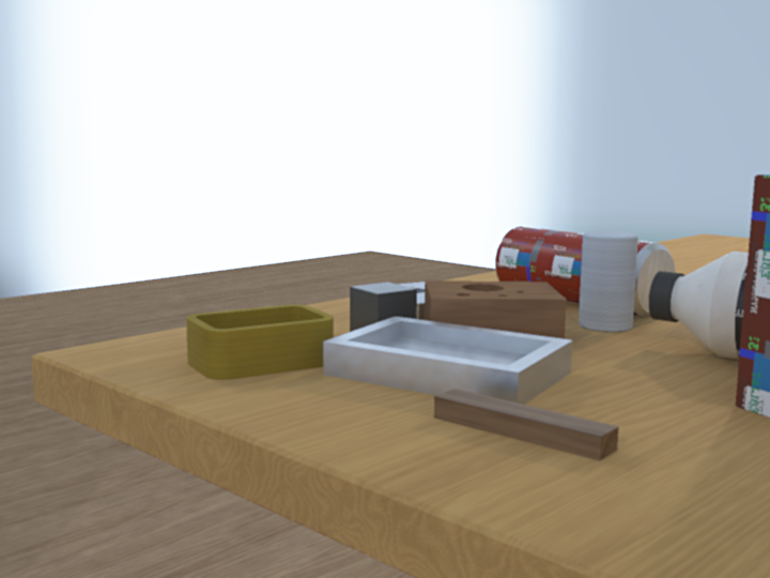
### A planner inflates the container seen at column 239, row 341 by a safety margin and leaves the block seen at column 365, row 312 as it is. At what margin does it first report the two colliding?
4.4 centimetres.

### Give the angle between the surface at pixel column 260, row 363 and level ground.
90 deg.

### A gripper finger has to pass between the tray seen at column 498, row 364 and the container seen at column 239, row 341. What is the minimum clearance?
0.8 centimetres.

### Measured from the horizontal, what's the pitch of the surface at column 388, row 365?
90 deg.

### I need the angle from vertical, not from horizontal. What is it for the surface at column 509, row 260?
6 deg.

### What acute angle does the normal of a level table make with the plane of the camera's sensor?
10 deg.

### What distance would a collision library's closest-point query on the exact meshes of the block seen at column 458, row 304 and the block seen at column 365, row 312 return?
0.6 centimetres.

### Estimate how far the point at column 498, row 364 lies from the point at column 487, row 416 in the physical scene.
4.8 centimetres.

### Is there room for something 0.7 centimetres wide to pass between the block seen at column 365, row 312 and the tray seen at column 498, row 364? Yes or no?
Yes.

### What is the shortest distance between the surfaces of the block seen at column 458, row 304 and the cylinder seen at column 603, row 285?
2.4 centimetres.

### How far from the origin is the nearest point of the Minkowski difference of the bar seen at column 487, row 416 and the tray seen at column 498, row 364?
1.6 centimetres.

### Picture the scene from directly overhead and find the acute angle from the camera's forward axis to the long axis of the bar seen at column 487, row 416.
51 deg.

